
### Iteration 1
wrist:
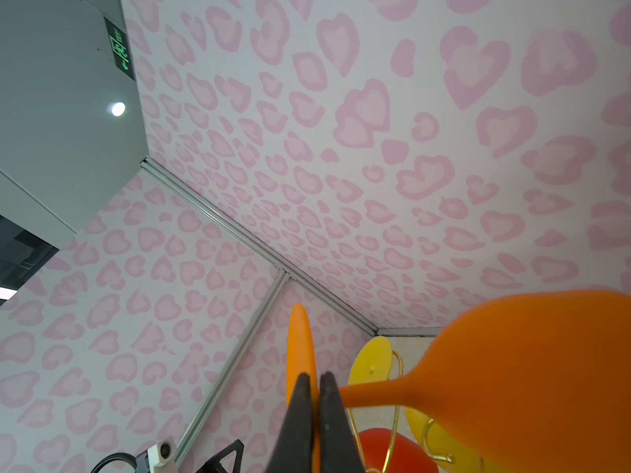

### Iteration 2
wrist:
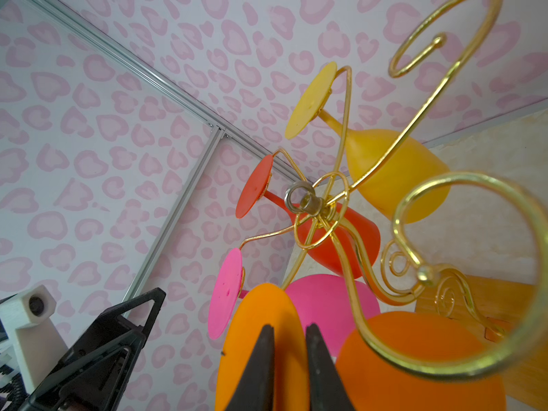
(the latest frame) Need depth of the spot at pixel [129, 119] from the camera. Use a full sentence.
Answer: From where the picture was taken, the spot at pixel [129, 119] is about 27.5 inches away.
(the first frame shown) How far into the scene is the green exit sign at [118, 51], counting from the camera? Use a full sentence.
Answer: The green exit sign at [118, 51] is at a depth of 64.8 inches.
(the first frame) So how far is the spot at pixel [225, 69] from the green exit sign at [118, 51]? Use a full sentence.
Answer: The direct distance between the spot at pixel [225, 69] and the green exit sign at [118, 51] works out to 70.5 inches.
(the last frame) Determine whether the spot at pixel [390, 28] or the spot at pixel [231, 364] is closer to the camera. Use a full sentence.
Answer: Of the two, the spot at pixel [390, 28] and the spot at pixel [231, 364], the one nearest the camera is the spot at pixel [231, 364].
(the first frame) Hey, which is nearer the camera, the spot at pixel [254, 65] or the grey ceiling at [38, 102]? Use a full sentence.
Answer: The nearer to the camera, of the spot at pixel [254, 65] and the grey ceiling at [38, 102], is the spot at pixel [254, 65].
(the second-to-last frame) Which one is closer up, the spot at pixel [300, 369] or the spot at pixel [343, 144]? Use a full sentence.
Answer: Of the two, the spot at pixel [300, 369] and the spot at pixel [343, 144], the one nearest the camera is the spot at pixel [300, 369].
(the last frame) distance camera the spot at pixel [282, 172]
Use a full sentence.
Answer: The camera's distance to the spot at pixel [282, 172] comes out to 35.2 inches.
